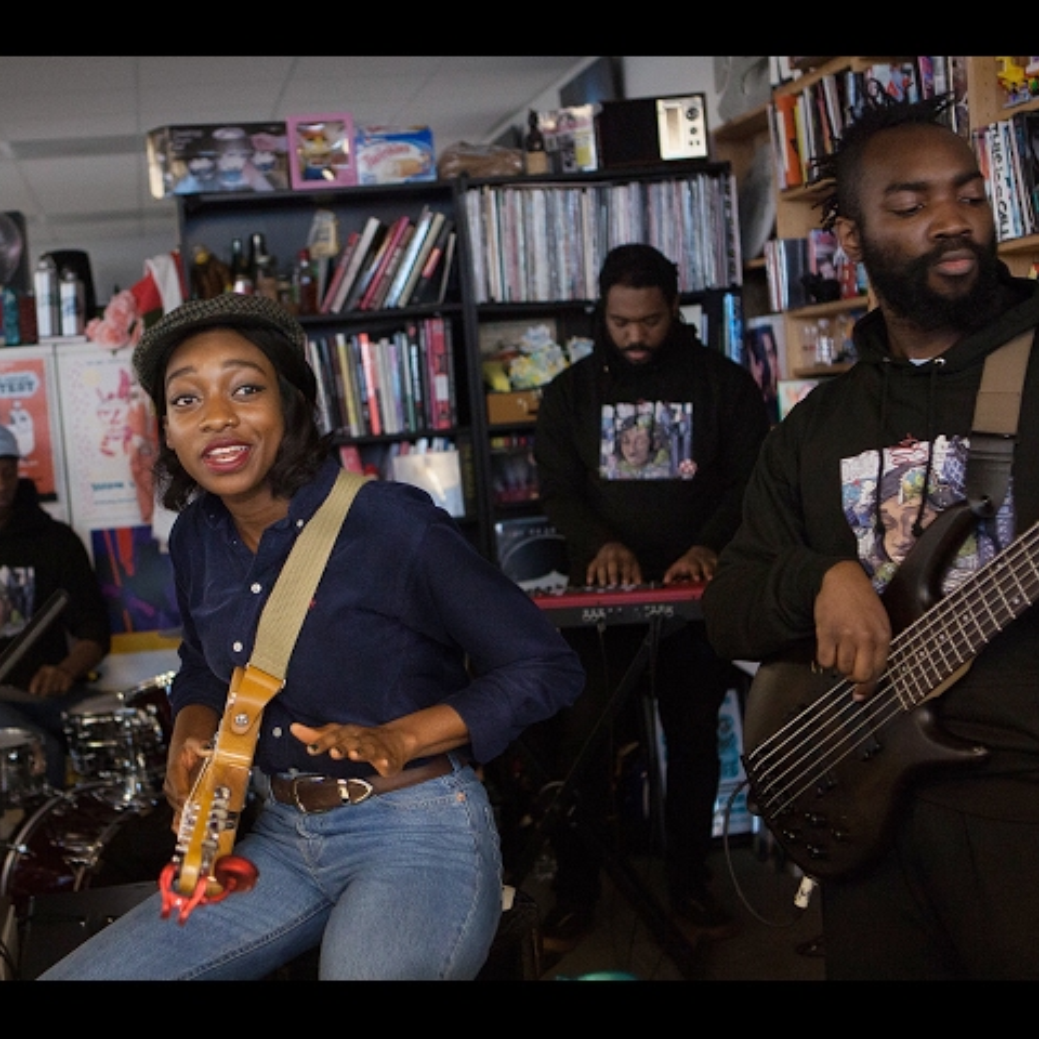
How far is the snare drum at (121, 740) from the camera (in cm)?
464.8
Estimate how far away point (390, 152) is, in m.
5.523
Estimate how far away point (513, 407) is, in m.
5.492
